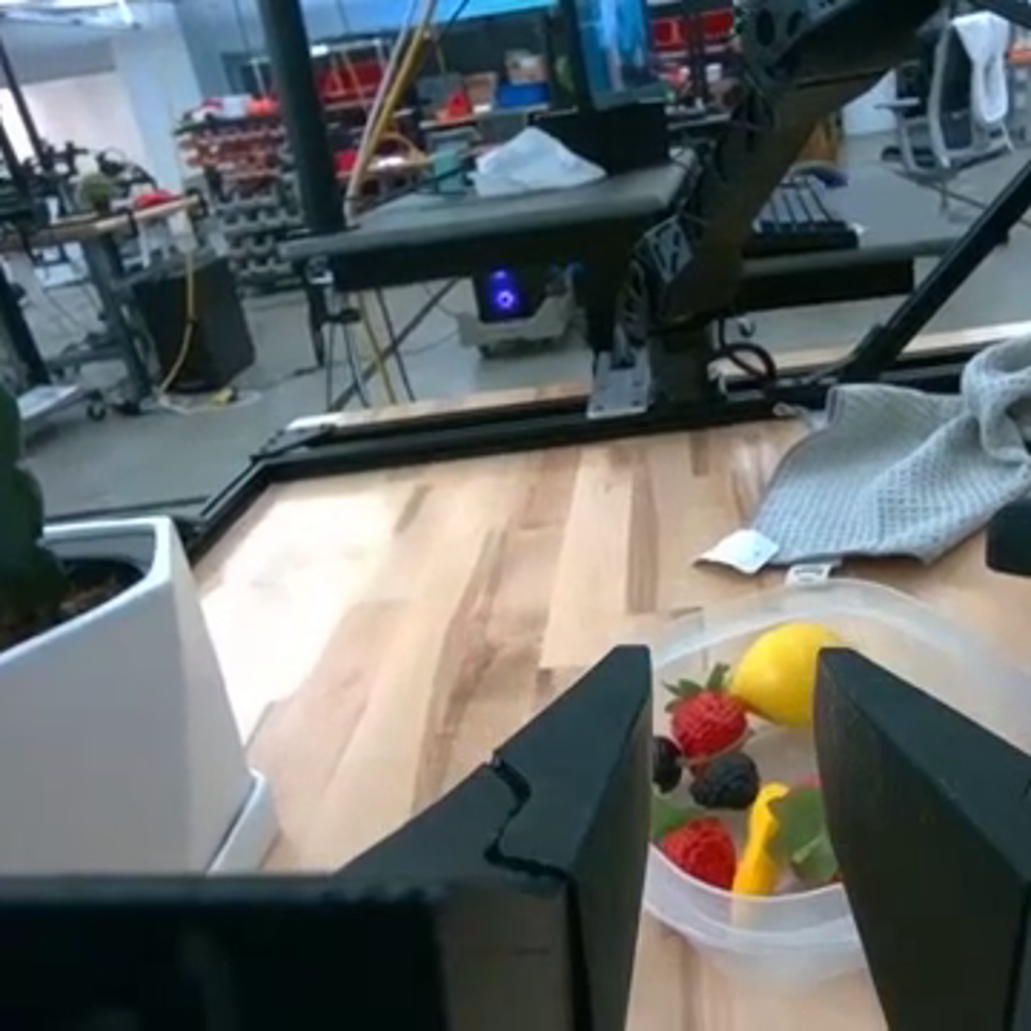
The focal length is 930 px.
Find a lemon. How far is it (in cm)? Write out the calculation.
Location: (771, 677)
Edges: (763, 717), (802, 625)
Apparent size = √((802 − 763)² + (717 − 625)²) = 100 px
Actual size ≈ 4.4 cm
Depth = focal length × actual size ÷ apparent size = 930 × 4.4 ÷ 100 = 40.9 cm
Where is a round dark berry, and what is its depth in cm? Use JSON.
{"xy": [728, 786], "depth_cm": 36.3}
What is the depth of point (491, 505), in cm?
70.2
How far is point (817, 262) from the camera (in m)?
1.038
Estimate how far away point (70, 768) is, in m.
0.309
